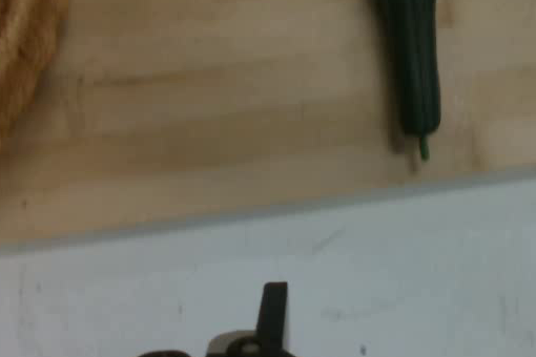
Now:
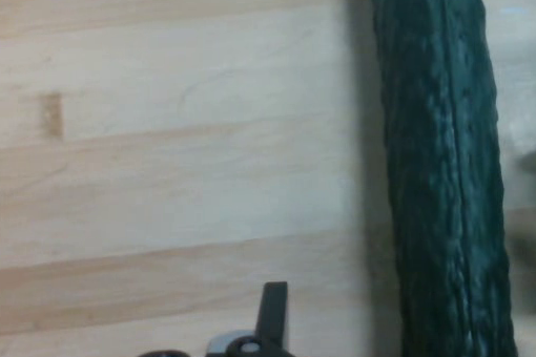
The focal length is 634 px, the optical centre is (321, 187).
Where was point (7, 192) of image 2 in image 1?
out of view
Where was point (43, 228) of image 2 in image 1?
out of view
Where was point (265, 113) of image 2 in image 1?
out of view
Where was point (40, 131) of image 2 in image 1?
out of view
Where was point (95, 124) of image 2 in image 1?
out of view
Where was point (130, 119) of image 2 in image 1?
out of view
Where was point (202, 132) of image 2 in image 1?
out of view
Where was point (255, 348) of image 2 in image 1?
on the gripper
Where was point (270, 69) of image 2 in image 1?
out of view
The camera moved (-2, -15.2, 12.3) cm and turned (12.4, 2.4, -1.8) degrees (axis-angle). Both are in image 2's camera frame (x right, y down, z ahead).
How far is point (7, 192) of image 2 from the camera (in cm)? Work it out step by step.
Match in image 1: out of view, so can't triangulate
Depth by eye ≈ 23.7 cm
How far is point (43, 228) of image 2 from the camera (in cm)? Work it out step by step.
Match in image 1: out of view, so can't triangulate
Depth by eye ≈ 23.3 cm
